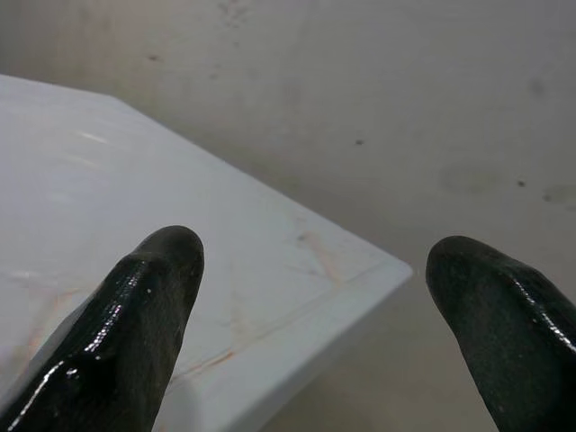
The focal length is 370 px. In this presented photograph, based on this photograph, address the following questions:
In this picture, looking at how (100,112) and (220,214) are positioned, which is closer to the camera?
(220,214)

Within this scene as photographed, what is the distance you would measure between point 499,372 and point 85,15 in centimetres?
124.6

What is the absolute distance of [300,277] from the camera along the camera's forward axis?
1.160ft

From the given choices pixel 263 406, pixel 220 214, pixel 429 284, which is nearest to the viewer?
pixel 429 284

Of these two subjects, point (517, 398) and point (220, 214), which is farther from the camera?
point (220, 214)

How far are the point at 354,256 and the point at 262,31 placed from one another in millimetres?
573

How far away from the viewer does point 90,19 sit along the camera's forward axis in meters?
0.983

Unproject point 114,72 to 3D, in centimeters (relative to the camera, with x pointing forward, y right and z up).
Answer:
(95.5, -47.0, 37.9)

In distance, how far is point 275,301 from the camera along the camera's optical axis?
0.986 ft

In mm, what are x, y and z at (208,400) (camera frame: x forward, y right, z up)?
(194, -45, -100)

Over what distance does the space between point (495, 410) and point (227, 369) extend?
17.4 cm

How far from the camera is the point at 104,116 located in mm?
712

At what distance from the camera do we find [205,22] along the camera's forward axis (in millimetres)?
811

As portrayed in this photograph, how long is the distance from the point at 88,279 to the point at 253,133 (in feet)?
1.984

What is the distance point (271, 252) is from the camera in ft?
1.255

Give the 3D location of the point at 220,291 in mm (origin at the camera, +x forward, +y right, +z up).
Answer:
(289, -57, -61)

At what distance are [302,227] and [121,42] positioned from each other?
31.03 inches

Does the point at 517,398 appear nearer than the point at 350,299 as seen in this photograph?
Yes

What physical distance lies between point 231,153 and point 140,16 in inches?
16.67

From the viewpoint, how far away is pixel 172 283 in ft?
0.257

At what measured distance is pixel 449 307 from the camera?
9.2 cm

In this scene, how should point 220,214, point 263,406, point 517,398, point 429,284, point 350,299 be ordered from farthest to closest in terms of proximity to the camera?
point 220,214, point 350,299, point 263,406, point 429,284, point 517,398

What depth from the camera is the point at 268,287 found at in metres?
0.317
